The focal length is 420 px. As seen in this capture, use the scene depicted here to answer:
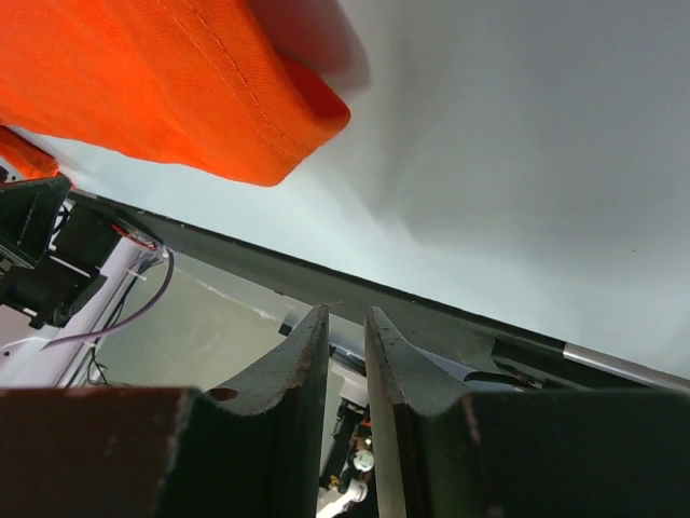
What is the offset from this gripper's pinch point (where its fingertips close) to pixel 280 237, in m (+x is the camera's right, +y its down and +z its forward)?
(-0.036, -0.027, 0.100)

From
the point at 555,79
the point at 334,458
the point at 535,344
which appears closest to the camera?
the point at 555,79

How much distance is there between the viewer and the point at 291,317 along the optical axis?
711 millimetres

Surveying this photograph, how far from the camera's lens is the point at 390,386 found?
7.5 cm

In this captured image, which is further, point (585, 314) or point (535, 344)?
point (535, 344)

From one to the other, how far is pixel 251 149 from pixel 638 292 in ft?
0.373

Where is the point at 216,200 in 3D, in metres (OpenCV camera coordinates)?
(-0.073, -0.032, 0.241)

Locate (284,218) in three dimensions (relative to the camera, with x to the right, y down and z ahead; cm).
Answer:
(-2.9, -1.8, 21.0)

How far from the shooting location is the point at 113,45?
0.116 m

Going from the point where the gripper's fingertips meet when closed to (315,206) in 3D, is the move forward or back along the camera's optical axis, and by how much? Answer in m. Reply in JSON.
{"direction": "forward", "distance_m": 0.025}

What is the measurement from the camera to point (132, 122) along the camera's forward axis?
0.162 metres

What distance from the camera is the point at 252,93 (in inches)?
3.05

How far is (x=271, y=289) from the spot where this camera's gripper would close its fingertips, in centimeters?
30.4

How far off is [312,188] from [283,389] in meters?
0.098

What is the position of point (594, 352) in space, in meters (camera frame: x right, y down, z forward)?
(0.108, 0.042, 0.175)

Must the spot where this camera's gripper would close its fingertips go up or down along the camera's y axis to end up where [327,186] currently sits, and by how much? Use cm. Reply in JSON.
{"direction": "up", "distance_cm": 4.2}

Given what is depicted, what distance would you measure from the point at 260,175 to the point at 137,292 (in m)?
0.905

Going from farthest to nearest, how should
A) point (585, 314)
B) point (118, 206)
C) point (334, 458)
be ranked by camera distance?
point (334, 458), point (118, 206), point (585, 314)

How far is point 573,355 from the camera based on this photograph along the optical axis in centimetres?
19.1

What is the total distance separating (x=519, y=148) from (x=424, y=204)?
4.4 centimetres

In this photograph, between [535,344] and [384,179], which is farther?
[535,344]

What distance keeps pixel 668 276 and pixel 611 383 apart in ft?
0.349

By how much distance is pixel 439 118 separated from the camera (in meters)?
0.091

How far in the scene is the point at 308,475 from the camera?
0.087 meters

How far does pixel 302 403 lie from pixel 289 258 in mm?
217

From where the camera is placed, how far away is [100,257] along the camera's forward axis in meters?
0.522

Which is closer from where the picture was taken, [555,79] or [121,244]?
[555,79]
